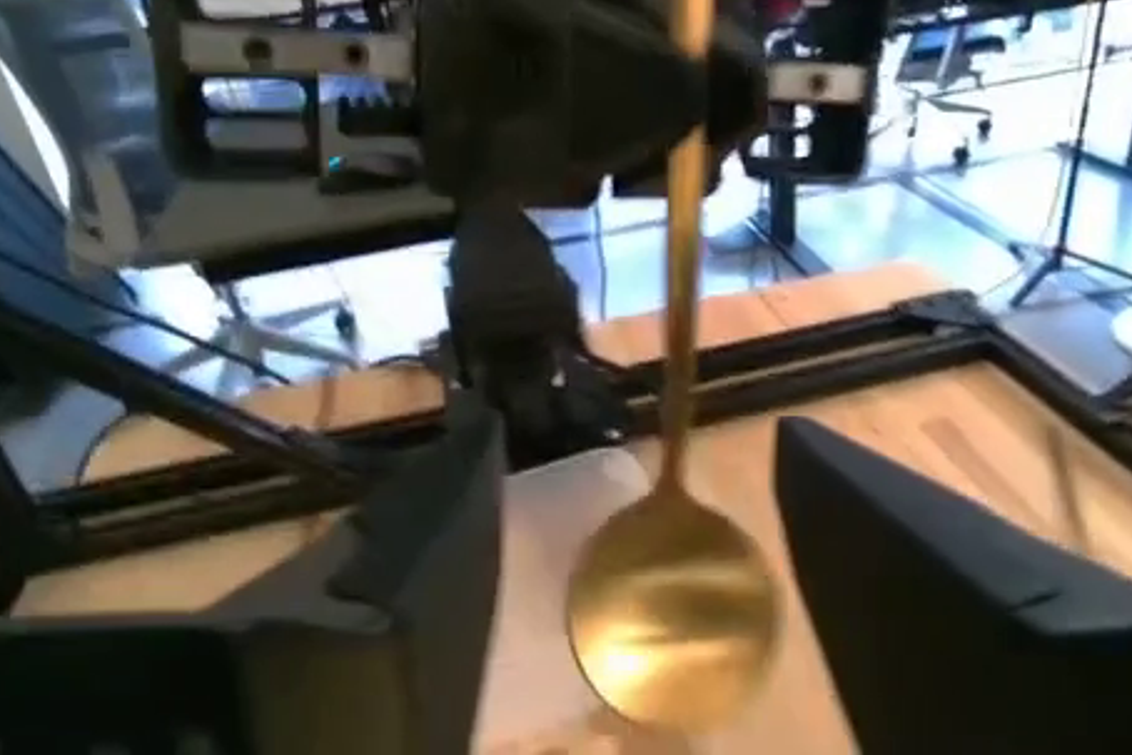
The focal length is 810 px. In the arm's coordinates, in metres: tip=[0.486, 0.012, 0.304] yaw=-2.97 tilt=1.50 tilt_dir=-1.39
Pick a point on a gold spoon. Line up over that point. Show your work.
Gold spoon: pixel (671, 581)
Where the gripper would land: (695, 724)
Gap right in the picture ≈ -0.001 m
Gap up in the picture ≈ 0.016 m
Picture right, in the arm's axes = (cos(yaw), sin(yaw)) = (cos(-2.97), sin(-2.97)) = (-0.985, -0.171)
Picture up, in the arm's axes = (-sin(yaw), cos(yaw)) = (0.171, -0.985)
Move = gap right × picture right + gap up × picture up = -0.001 × (-0.985, -0.171) + 0.016 × (0.171, -0.985) = (0.004, -0.016) m
Target = tip + move = (0.486, 0.012) + (0.004, -0.016) = (0.490, -0.004) m
Length of the move = √(0.004² + (-0.016)²) = 0.016 m
Lined up before the move (within 0.02 m)? 0.016 < 0.02, so yes
